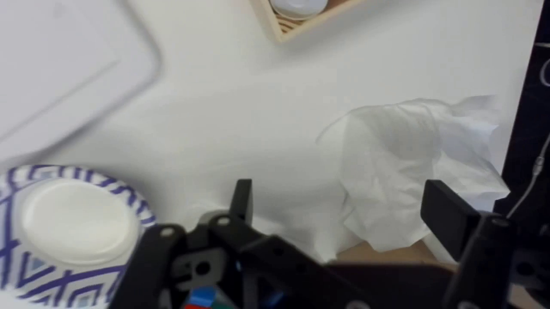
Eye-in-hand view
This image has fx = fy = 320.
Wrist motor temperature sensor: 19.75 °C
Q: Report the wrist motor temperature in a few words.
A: 19.75 °C
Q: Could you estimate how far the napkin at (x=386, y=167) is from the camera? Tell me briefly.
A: About 0.291 m.
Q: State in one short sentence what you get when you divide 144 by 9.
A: 144 divided by 9 is 16.
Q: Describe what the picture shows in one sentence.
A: A black gripper is held over a white surface with a crumpled white sheet, a blue-and-white patterned plate and part of a light wooden container.
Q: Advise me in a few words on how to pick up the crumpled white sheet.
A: Pinch a raised fold gently.
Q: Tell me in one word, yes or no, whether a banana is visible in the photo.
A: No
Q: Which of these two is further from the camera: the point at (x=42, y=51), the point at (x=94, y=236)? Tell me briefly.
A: The point at (x=94, y=236) is further.
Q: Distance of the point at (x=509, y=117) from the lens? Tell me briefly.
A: Depth: 0.341 m.
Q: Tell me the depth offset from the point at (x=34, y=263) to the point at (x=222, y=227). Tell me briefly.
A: Looks like -0.181 m.
